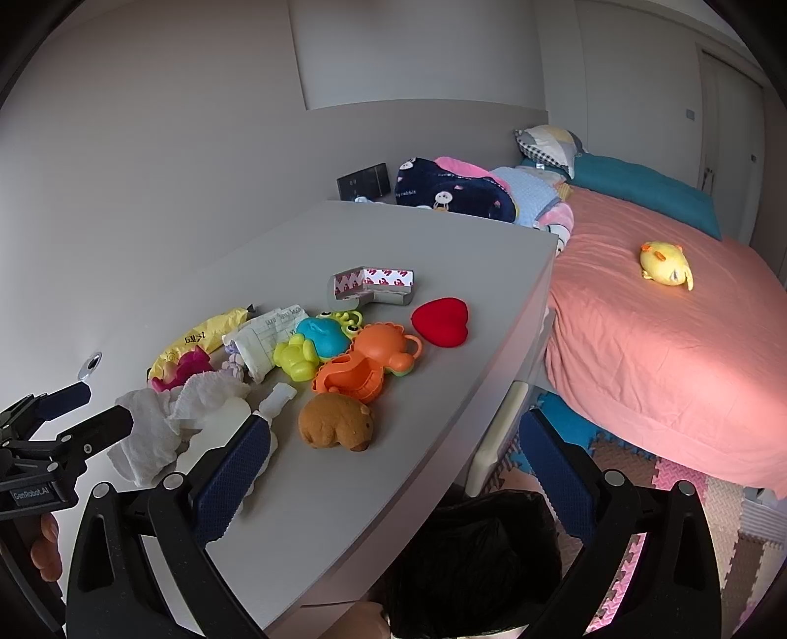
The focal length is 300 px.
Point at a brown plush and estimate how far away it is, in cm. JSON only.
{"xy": [340, 423], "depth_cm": 17.1}
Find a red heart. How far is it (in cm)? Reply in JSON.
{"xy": [440, 321], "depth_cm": 23.6}
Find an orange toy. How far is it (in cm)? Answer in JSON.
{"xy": [371, 366], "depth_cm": 21.0}
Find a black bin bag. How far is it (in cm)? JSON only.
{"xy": [471, 554], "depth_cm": 62.6}
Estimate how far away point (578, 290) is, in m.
0.71
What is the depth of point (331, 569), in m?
0.13
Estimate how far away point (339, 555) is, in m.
0.13
